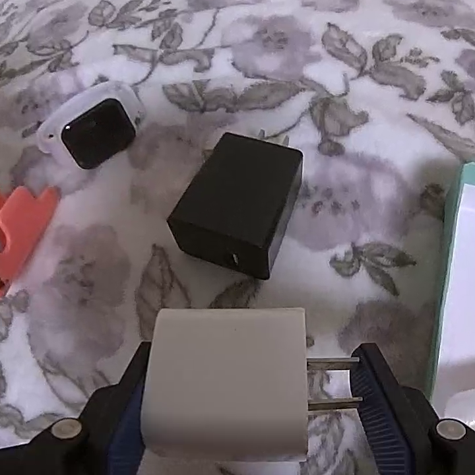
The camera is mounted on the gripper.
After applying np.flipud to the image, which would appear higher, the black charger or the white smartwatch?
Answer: the black charger
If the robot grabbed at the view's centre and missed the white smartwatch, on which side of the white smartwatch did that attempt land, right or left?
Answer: right
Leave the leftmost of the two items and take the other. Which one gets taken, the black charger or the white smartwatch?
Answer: the black charger
